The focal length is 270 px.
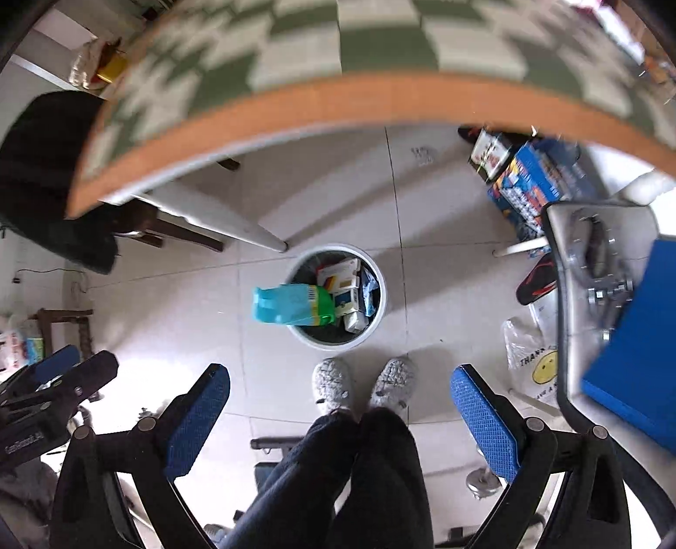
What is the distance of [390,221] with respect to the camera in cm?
87.3

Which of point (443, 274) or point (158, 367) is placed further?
point (158, 367)

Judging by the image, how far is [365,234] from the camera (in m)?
0.885

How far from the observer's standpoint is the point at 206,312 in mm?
980

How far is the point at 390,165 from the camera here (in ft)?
2.934

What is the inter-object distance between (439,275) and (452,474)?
0.743 meters

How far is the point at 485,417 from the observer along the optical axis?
0.239ft

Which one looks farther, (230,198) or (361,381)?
(230,198)

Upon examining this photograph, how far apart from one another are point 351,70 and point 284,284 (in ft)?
1.670

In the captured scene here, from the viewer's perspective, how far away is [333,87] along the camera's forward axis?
0.537ft

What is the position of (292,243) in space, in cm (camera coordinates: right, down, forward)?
(-15.8, -11.1, 93.4)

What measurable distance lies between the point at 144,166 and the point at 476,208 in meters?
0.916

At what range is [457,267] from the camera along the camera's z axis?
0.813 meters

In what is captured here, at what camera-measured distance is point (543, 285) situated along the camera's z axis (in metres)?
0.721

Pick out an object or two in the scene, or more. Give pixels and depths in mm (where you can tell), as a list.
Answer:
- blue wrapper [369,290]: 603 mm
- white round trash bin [379,316]: 583 mm
- plastic bag [530,364]: 636 mm
- green-checked cloth [342,50]

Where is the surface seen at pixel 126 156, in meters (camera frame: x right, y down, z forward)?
(-0.229, -0.133, 0.204)

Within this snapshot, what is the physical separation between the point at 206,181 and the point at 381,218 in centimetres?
78.6

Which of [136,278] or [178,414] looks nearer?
[178,414]
